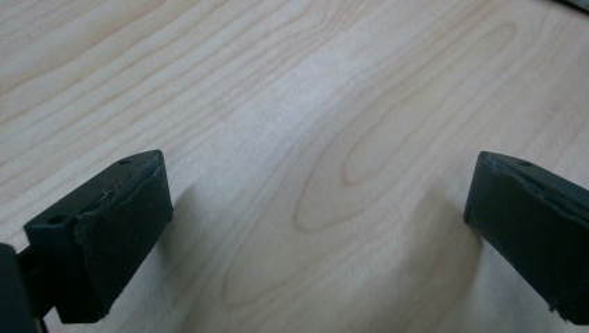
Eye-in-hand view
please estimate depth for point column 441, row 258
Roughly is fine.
about 4 inches
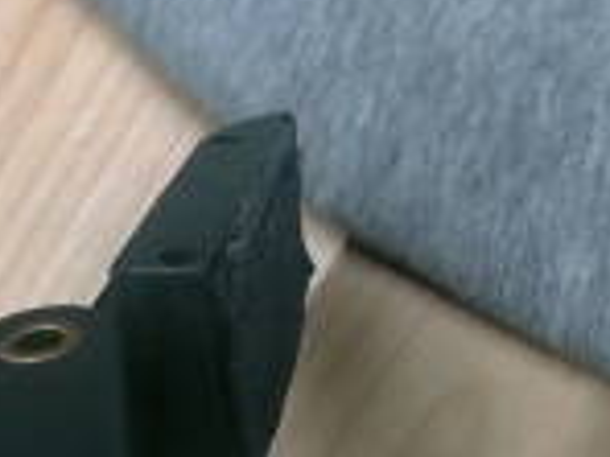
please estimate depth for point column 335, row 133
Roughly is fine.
about 4 inches
